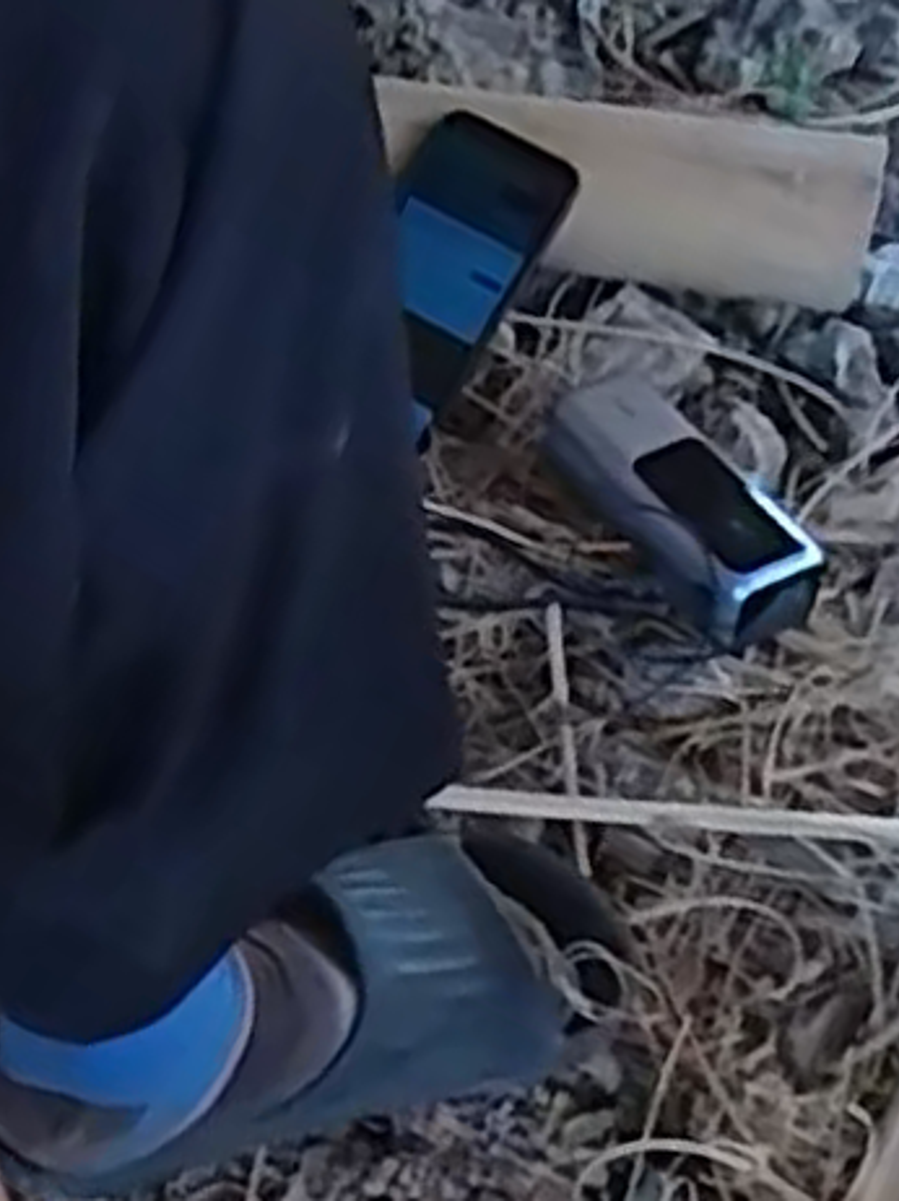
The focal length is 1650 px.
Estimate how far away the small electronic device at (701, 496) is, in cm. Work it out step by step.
Endpoints: (564, 393), (793, 622)
Actual size ≈ 15.4 cm
Size in pixels = sqrt((793 - 564)^2 + (622 - 393)^2) = 324 px
Distance = focal length * actual size / size in pixels = 1650 * 15.4 / 324 = 78.4 cm
